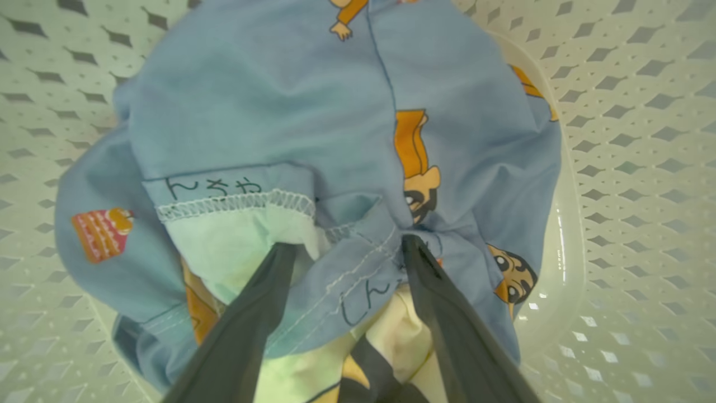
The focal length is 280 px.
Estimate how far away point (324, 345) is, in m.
0.096
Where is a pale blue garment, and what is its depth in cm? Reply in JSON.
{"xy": [259, 102], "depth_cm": 8.3}
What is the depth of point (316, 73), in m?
0.081
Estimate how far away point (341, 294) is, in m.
0.085
